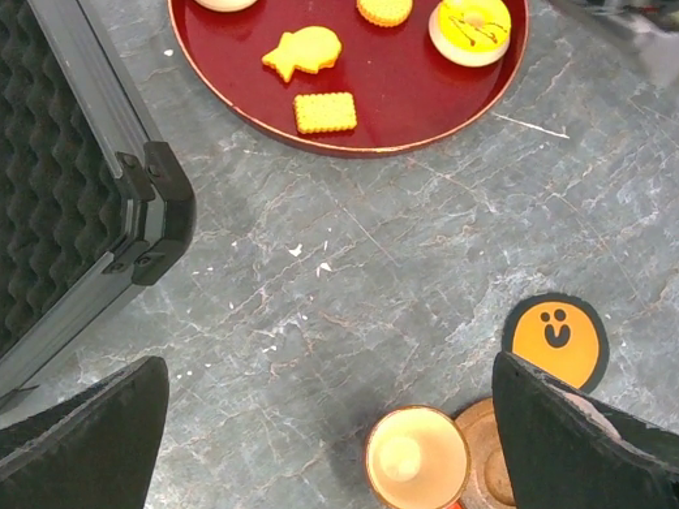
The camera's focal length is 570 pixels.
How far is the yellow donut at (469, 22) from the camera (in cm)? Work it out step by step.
Physical size ≈ 6.6 cm
Edge pixels: (430, 18), (508, 34)
Apparent size = √((508 − 430)² + (34 − 18)²) = 80 px
Depth = focal length × physical size ÷ apparent size = 570 × 6.6 ÷ 80 = 47.0 cm
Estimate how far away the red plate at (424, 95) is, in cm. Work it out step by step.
Physical size ≈ 26.3 cm
Edge pixels: (196, 70), (515, 70)
Apparent size = 515 − 196 = 319 px
Depth = focal length × physical size ÷ apparent size = 570 × 26.3 ÷ 319 = 47.0 cm
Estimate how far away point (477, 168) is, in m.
0.460
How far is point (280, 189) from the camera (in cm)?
43.7
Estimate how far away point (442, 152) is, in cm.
46.1
